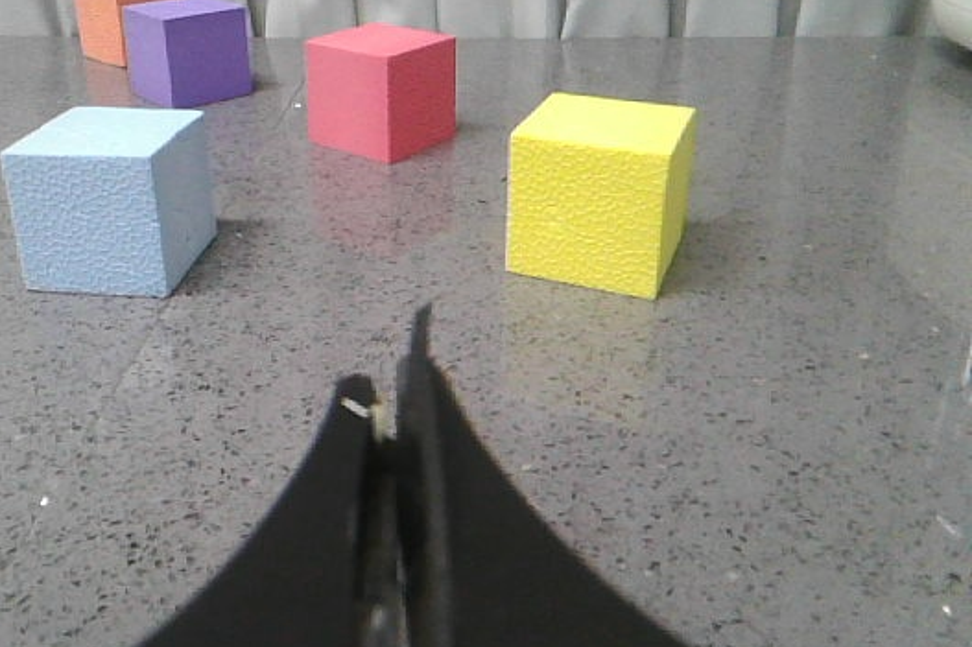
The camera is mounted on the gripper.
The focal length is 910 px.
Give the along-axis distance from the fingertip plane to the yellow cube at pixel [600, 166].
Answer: 21.9 centimeters more.
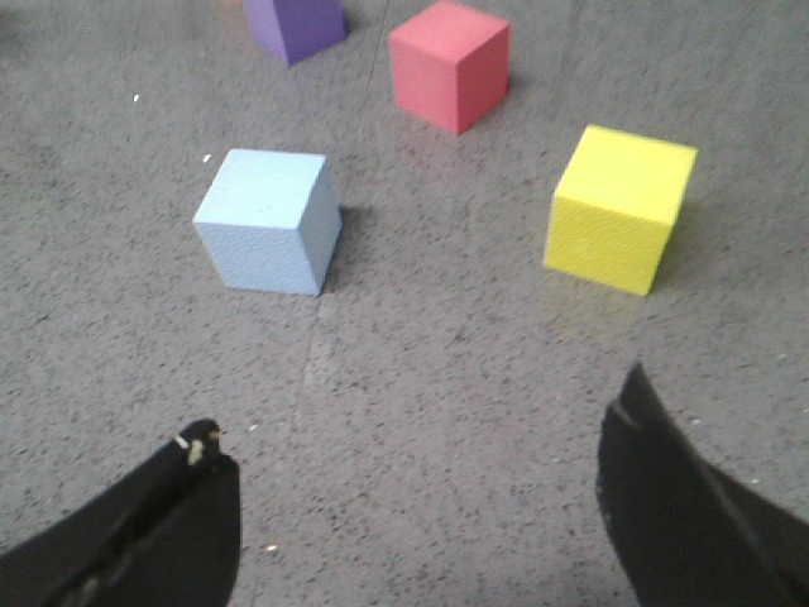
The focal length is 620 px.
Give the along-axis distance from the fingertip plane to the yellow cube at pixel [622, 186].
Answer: 22.3 centimeters more.
